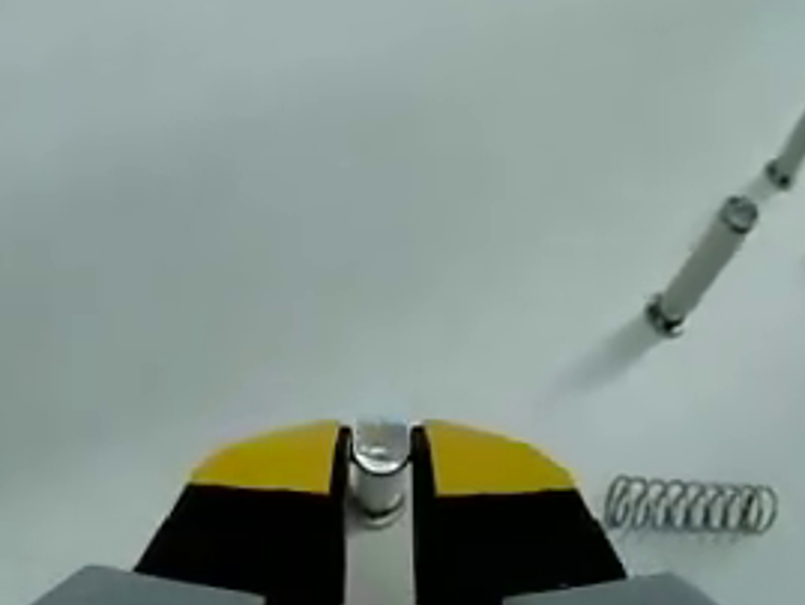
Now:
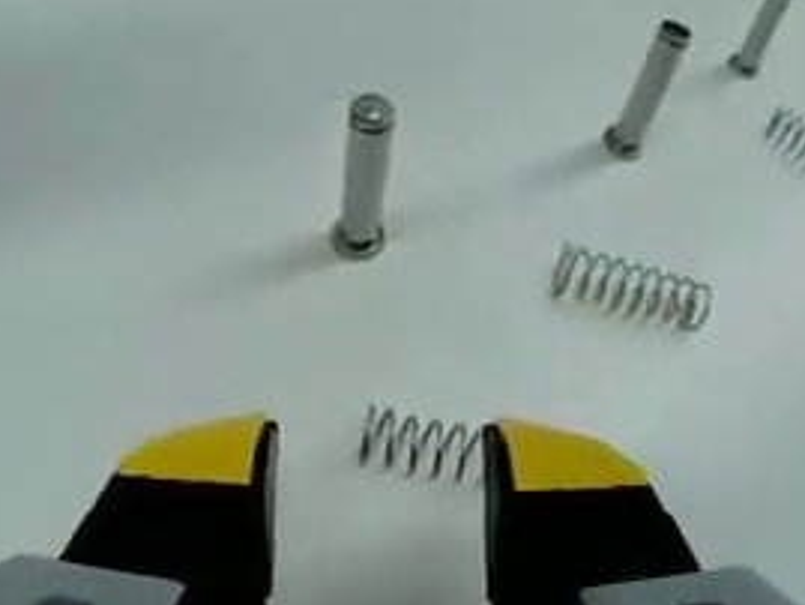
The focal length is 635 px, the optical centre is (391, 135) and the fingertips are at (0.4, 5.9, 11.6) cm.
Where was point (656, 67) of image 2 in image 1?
[715, 249]
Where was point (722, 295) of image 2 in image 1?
[784, 492]
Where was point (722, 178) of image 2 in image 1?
[774, 336]
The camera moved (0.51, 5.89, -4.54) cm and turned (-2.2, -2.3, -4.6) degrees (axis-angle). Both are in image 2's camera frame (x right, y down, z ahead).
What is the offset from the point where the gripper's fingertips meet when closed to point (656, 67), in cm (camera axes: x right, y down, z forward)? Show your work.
Match in image 1: (715, 249)
Lens distortion: too large to triangulate
Estimated depth ≈ 20.8 cm
Right of the camera ≈ 9.3 cm
Down from the camera ≈ -2.4 cm
From the fingertips = (right, down, depth) − fingertips = (9.3, -2.4, 20.8) − (0.4, 5.9, 11.6) = (8.9, -8.3, 9.2) cm
Between the fingers? no
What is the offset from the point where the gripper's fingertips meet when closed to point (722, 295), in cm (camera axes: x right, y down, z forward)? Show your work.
Match in image 1: (784, 492)
Lens distortion: too large to triangulate
Estimated depth ≈ 19.7 cm
Right of the camera ≈ 11.7 cm
Down from the camera ≈ 5.6 cm
From the fingertips = (right, down, depth) − fingertips = (11.7, 5.6, 19.7) − (0.4, 5.9, 11.6) = (11.3, -0.3, 8.1) cm
Between the fingers? no
